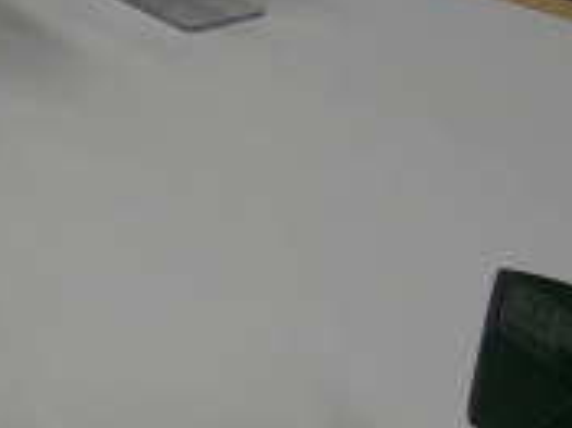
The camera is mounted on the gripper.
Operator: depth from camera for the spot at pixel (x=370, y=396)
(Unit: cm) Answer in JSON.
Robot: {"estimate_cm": 20}
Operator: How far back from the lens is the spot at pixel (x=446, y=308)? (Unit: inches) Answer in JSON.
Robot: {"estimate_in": 9}
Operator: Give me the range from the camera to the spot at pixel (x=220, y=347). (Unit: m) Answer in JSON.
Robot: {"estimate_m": 0.21}
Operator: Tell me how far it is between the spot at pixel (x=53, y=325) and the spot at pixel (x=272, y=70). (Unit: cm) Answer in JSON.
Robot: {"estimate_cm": 21}
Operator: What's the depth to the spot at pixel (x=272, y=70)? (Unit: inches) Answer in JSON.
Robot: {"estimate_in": 15}
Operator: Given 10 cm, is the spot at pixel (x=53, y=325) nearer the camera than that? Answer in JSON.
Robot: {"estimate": false}
